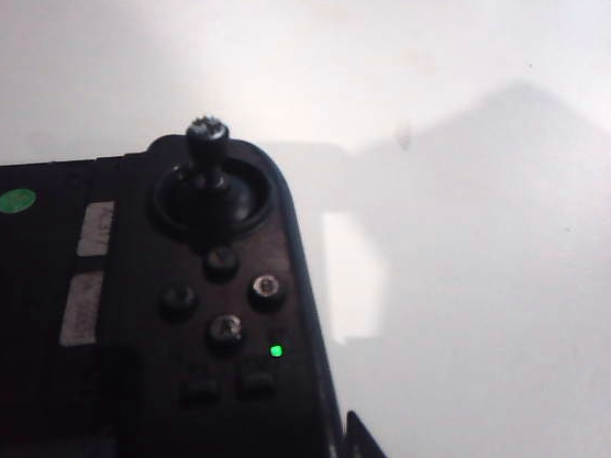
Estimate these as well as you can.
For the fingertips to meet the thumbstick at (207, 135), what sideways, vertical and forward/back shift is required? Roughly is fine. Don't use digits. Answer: one centimetre to the left, four centimetres up, four centimetres forward
